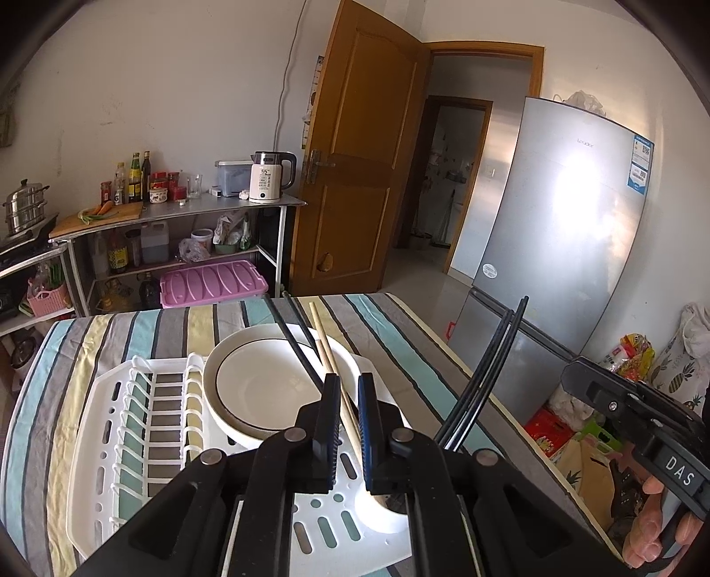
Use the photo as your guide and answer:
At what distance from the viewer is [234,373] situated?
250 mm

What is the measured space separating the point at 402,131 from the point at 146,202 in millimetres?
1539

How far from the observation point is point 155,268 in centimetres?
112.7

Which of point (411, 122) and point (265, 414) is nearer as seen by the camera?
point (265, 414)

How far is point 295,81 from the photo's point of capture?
46.50 inches

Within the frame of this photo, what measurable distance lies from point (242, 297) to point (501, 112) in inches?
108.85

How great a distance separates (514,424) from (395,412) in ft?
1.171

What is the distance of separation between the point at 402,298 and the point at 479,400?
2019mm

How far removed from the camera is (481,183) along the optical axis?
2.316 m

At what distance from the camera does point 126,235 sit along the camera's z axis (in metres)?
0.977

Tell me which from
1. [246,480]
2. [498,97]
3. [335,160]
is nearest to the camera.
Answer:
[246,480]

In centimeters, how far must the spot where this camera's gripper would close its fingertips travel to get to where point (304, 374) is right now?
16.5

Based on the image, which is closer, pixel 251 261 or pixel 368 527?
pixel 368 527

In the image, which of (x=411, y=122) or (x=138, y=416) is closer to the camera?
(x=138, y=416)

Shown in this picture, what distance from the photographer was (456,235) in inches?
107.71

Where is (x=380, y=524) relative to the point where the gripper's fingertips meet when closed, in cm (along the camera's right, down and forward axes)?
(2.4, 14.8, 4.9)

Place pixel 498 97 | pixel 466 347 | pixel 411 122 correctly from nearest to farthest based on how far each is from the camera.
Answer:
pixel 466 347, pixel 411 122, pixel 498 97

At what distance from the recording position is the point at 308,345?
29.7cm

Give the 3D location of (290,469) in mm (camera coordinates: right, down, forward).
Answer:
(-17, 45, 67)

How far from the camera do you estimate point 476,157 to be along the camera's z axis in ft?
7.361

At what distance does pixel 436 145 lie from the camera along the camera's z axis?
117.97 inches

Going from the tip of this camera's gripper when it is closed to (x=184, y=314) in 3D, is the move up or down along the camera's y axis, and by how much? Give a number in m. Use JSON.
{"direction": "up", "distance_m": 0.028}

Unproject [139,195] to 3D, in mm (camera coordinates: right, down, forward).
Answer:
(-1067, -576, 969)

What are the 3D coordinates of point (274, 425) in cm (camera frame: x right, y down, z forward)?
(-6.8, 10.1, 21.9)

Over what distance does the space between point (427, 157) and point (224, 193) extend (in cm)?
262.4

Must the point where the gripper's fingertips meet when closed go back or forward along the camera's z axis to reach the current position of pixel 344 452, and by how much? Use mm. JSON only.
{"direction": "forward", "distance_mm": 132}

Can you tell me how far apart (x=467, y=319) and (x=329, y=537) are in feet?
3.096
